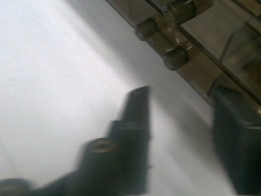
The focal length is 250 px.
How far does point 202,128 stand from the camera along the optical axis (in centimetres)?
12.8

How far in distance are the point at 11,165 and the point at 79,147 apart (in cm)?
3.2

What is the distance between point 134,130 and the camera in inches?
2.98

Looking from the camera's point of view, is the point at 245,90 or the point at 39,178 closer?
the point at 245,90

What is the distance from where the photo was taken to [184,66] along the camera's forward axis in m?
0.132

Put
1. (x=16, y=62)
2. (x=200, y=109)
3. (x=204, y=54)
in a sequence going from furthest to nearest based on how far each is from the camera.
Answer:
1. (x=16, y=62)
2. (x=200, y=109)
3. (x=204, y=54)

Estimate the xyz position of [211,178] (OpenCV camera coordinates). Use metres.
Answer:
(0.039, 0.039, 0.117)

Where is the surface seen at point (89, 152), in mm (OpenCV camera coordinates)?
(-11, 15, 69)

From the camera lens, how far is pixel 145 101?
0.301 ft

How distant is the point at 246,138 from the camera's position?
6.9 centimetres

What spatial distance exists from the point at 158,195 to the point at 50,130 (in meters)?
0.064

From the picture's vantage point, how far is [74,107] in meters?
0.139

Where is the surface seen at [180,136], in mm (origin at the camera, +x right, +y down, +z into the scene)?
(26, 20, 127)

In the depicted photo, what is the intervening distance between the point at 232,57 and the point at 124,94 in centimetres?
6.4

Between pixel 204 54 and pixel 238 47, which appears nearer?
pixel 238 47

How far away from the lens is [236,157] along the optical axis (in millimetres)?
74

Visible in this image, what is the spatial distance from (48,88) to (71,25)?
4.7 cm

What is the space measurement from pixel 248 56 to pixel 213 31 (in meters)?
0.017

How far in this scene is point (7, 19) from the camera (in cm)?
17.1

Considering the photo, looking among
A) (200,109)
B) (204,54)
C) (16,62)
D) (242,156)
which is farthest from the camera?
(16,62)

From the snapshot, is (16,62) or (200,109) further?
(16,62)

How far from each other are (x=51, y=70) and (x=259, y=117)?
4.63 inches

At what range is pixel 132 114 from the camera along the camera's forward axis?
0.084 meters
